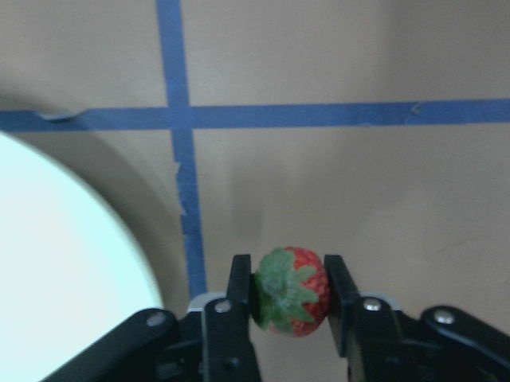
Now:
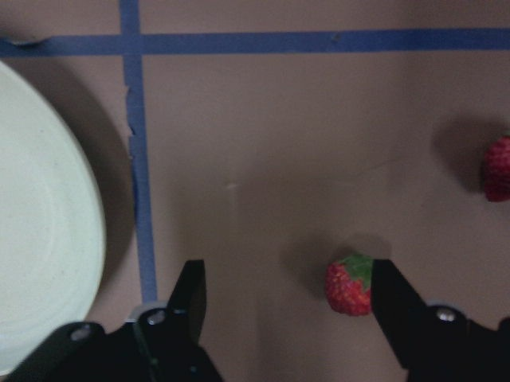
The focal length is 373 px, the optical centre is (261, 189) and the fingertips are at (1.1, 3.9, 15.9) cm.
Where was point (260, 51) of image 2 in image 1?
[329, 124]
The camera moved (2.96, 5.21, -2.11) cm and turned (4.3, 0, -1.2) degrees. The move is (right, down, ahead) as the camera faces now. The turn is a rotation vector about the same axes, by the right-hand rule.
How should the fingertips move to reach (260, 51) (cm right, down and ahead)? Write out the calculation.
Match in image 1: (329, 124)
Lens distortion: small
Corrected for the turn = (329, 124) rotated by (-4.3, 0, 1.2) degrees = (329, 154)
Shift in y = 154 - 51 = 103 px
Pixels from centre = 154 - 189 = -35 px
Depth = (focal length * move down - pixels from centre * move ahead) / shift = (373 * 5.21 - (-35) * (-2.11)) / 103 = (1943.33 - 73.85) / 103 = 1869.48 / 103 = 18.2 cm
Right of the camera = (x - centre x) * depth / focal length = (260 - 261) * 18.2 / 373 = 0.0 cm
Down from the camera = (y - centre y) * depth / focal length = (51 - 189) * 18.2 / 373 = -6.7 cm
From the fingertips = (right, down, depth) - fingertips = (0.0, -6.7, 18.2) - (1.1, 3.9, 15.9) = (-1.1, -10.6, 2.3) cm
Is that point where the fingertips would close? no
